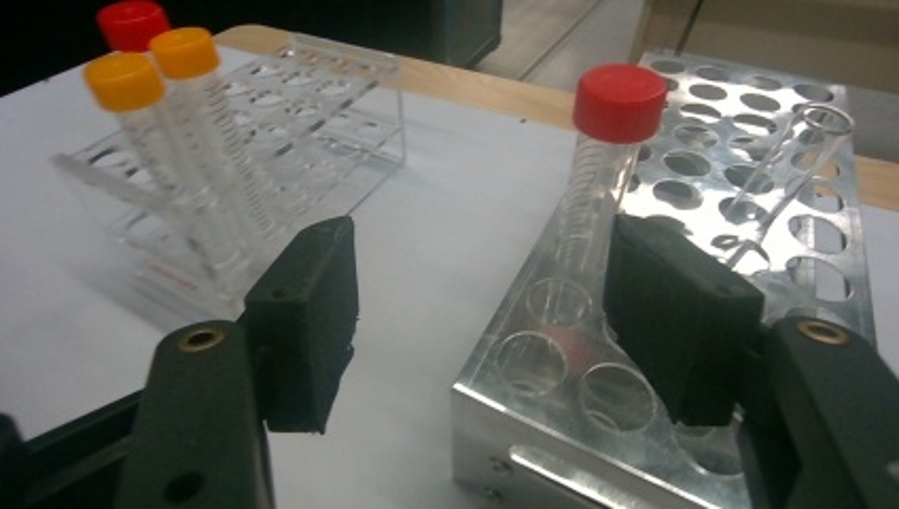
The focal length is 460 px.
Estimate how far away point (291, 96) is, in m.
0.240
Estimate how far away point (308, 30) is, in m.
1.327
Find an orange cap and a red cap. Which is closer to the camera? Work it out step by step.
Orange cap: at (183, 47), depth ≈ 15.9 cm
Red cap: at (620, 102), depth ≈ 10.5 cm
Comparison: 10.5 < 15.9
Closer: red cap
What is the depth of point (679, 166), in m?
0.190
